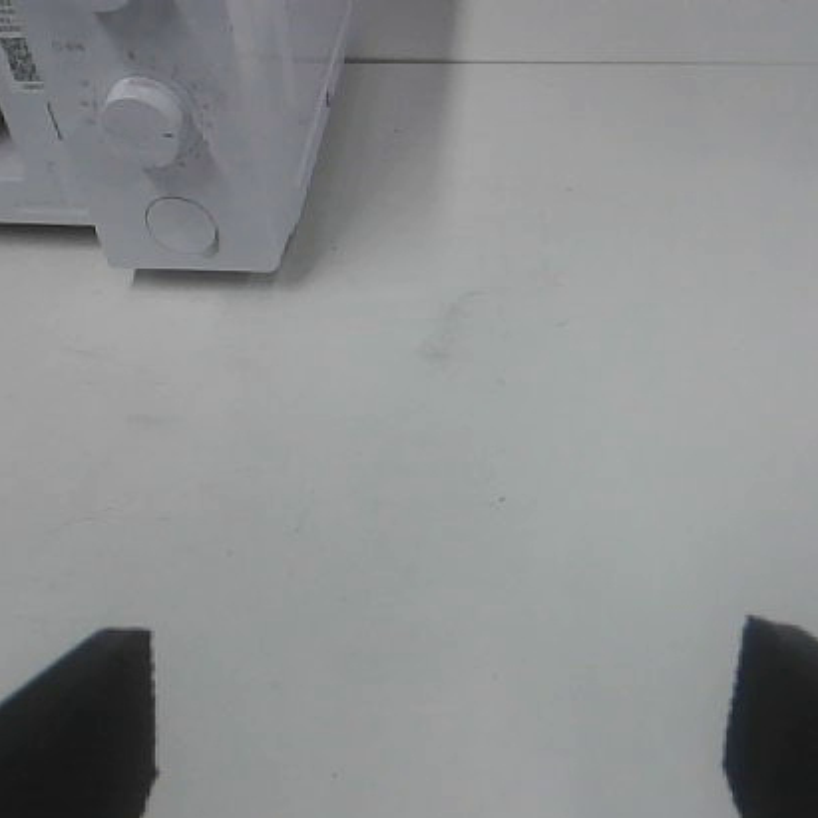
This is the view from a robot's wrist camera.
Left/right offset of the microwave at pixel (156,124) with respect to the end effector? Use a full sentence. Centering the tool tip on the microwave calls for a sideways translation of 4.7in left.
